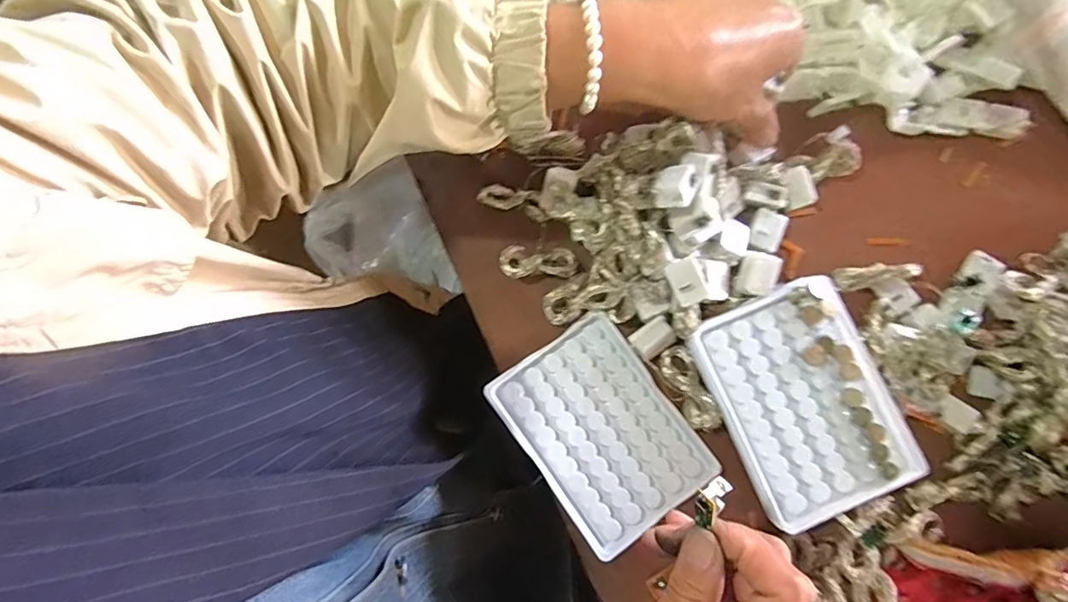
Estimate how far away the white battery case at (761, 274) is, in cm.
33.3
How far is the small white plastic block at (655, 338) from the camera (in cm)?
34.4
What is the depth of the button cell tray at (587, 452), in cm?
34.2
